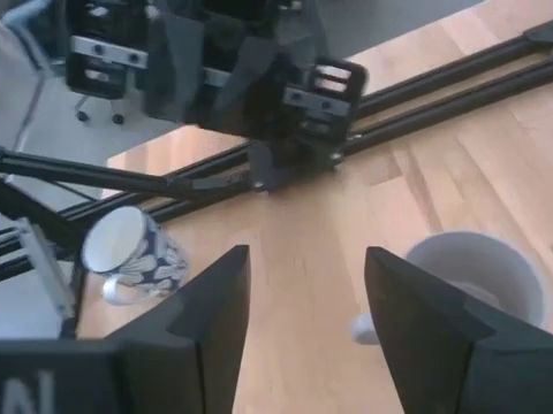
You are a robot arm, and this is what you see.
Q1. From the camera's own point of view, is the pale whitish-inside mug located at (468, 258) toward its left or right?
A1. right

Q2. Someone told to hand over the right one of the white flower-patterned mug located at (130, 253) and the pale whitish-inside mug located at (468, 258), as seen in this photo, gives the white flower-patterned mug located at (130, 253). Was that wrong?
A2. yes

